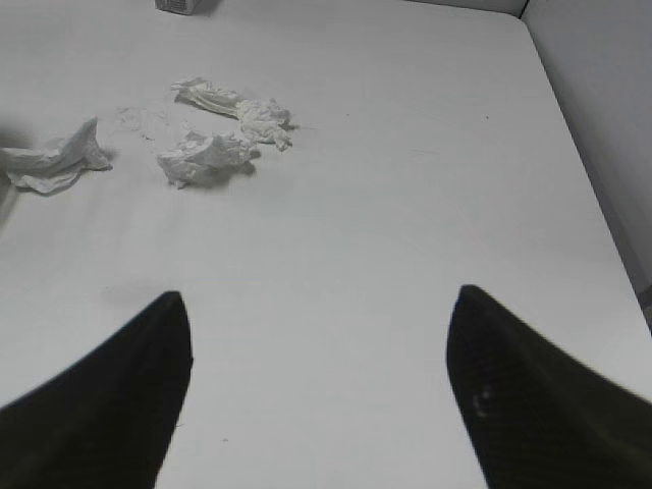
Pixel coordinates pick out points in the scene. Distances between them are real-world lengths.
Input: Could you work out the distance between the spot at <619, 89> and the spot at <89, 90>? Roughly is fine. Tell me briefly.
Output: About 49 cm apart.
Input: between the spot at <619, 89> and the spot at <84, 381> which is further from camera
Tell me briefly.
Output: The spot at <619, 89>.
Input: How far does the camera sit from the spot at <276, 221>? Roughly is fine. Tell me briefly.
Output: Depth: 39 cm.
